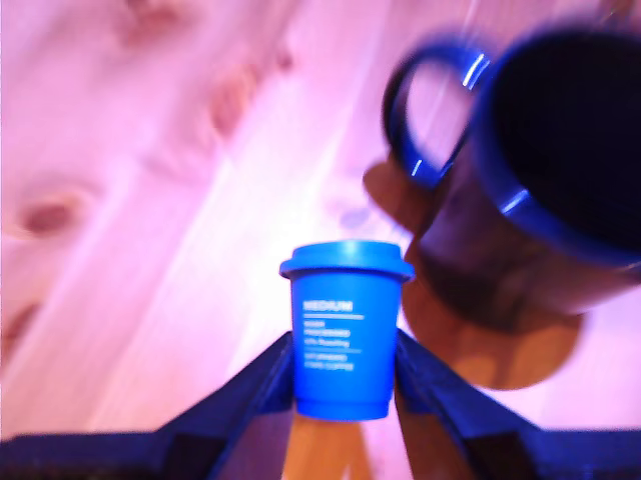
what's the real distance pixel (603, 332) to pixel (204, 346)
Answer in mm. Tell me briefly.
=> As the crow flies, pixel (603, 332) to pixel (204, 346) is 177 millimetres.
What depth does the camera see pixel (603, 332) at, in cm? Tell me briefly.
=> Relative to the camera, pixel (603, 332) sits at a depth of 20 centimetres.
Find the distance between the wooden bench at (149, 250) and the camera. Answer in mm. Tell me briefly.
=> The distance between the lens and the wooden bench at (149, 250) is 220 millimetres.
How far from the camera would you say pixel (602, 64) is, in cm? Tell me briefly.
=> Pixel (602, 64) has a depth from the camera of 15 centimetres.
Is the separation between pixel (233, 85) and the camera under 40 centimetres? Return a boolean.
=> true
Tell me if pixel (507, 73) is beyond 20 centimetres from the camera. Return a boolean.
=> false
